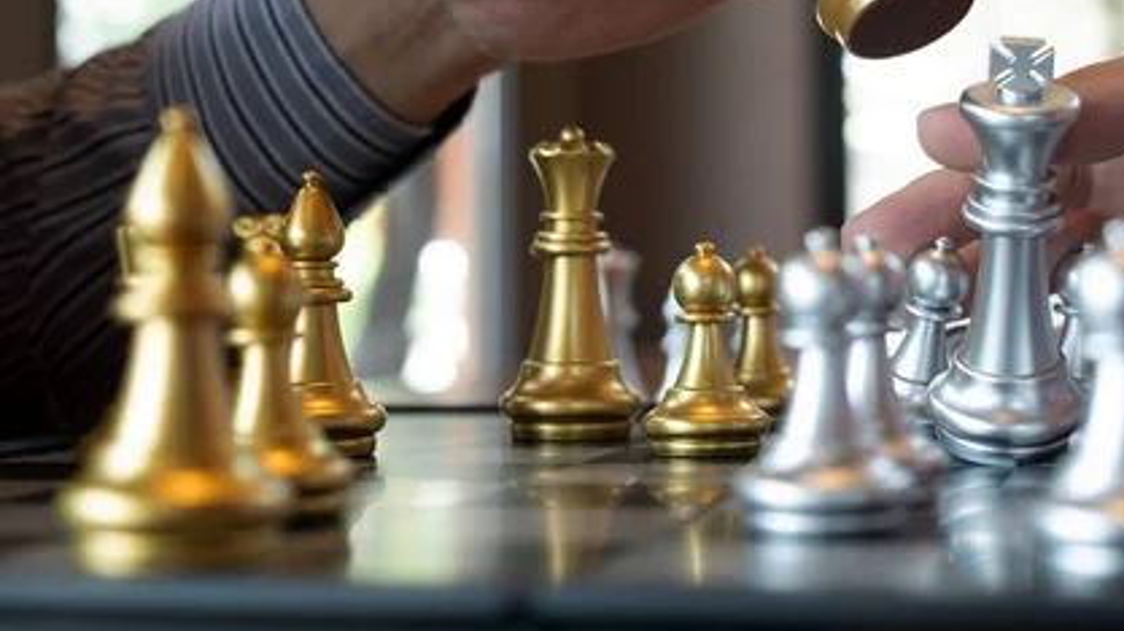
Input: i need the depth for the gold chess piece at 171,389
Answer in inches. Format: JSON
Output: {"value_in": 15.5}
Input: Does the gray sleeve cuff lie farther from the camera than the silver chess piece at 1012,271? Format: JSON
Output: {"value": true}
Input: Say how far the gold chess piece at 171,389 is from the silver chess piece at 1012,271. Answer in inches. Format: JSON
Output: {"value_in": 5.9}
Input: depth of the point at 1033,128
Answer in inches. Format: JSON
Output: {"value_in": 18.8}
